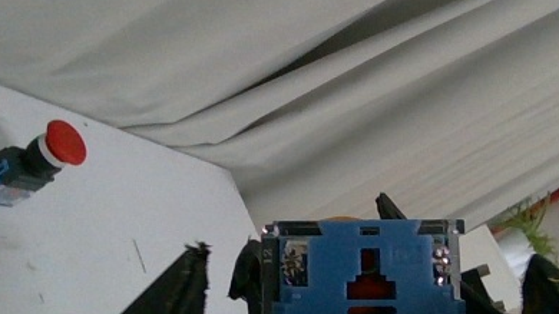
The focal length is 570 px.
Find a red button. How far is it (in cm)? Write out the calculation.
Pixel: (65, 142)
Endpoints: (47, 125), (83, 161)
Size in the image = √((83 − 47)² + (161 − 125)²) = 51 px
True size ≈ 3.6 cm
Depth = focal length × true size ÷ size in the image = 570 × 3.6 ÷ 51 = 40.2 cm
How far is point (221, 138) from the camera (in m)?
0.791
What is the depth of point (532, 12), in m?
0.716
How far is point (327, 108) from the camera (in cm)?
78.0
